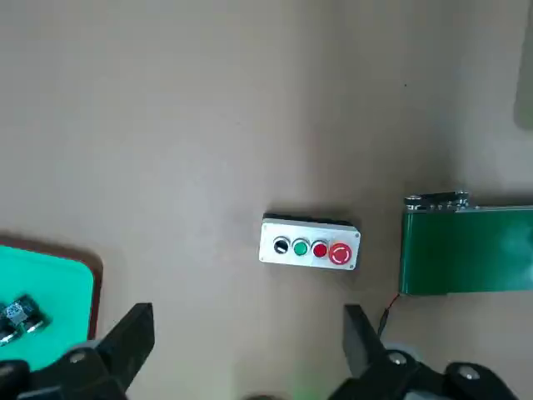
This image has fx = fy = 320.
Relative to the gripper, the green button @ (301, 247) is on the right.
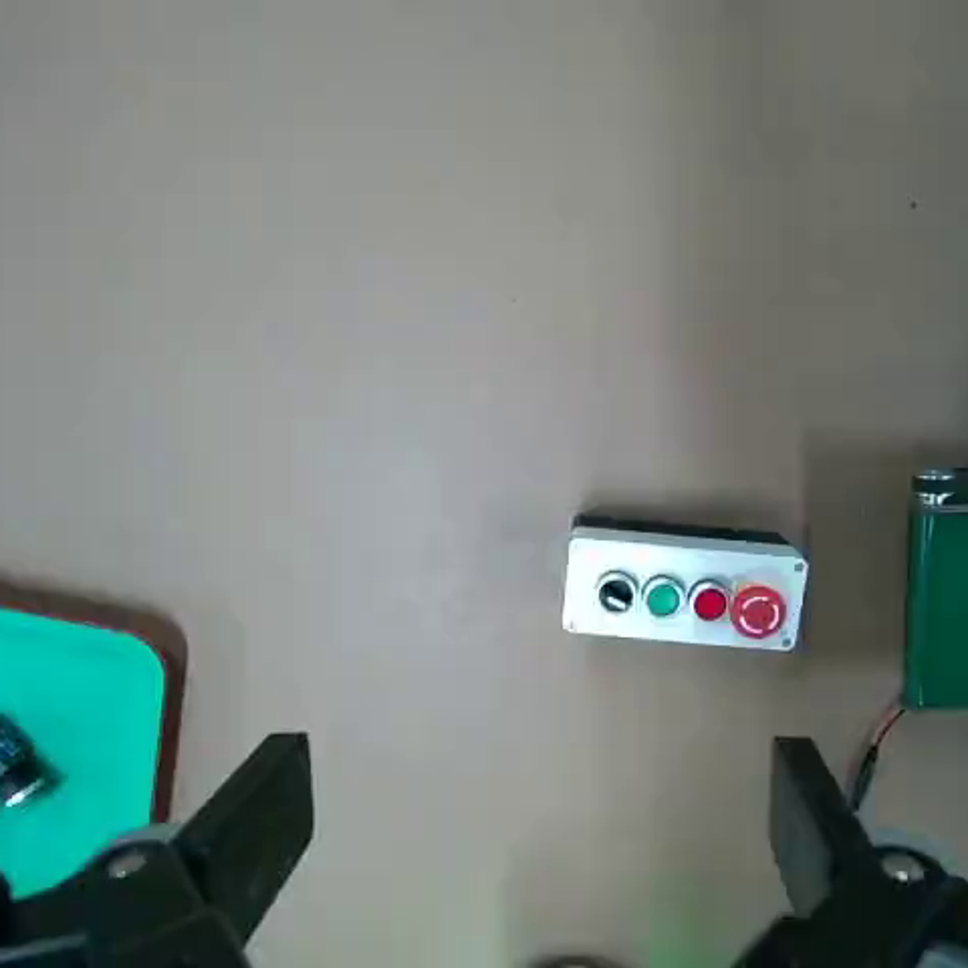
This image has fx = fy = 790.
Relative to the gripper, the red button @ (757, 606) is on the right.
